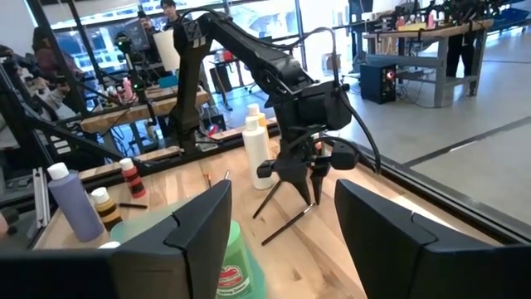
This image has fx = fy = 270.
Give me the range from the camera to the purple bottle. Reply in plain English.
Close to 495 millimetres.
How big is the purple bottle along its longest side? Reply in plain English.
Estimated 165 millimetres.
